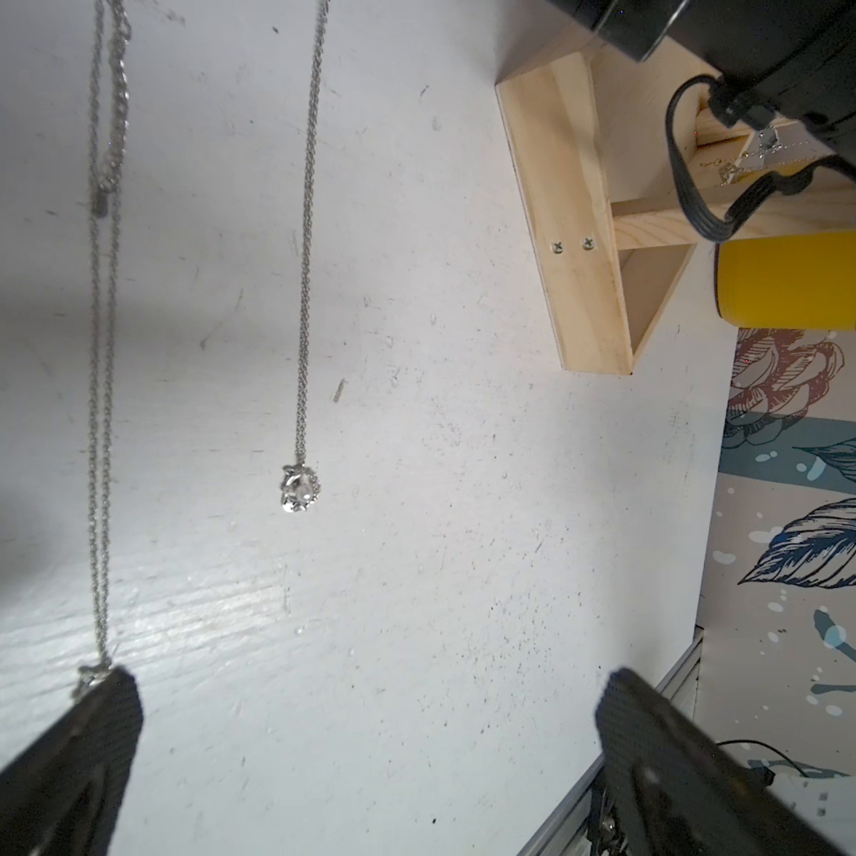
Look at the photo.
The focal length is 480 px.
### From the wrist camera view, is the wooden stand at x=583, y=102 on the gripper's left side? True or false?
false

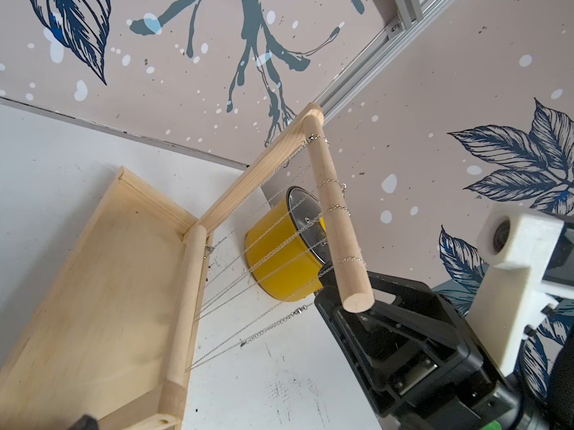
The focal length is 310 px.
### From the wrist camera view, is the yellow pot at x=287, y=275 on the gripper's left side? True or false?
false

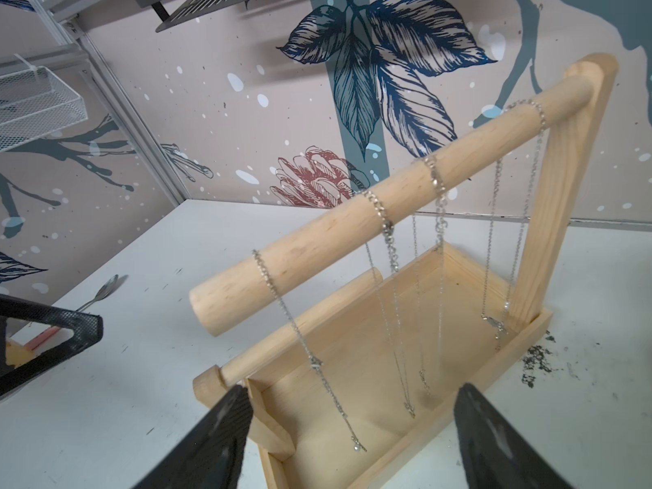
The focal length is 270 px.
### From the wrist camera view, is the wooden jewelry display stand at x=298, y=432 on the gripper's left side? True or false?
true

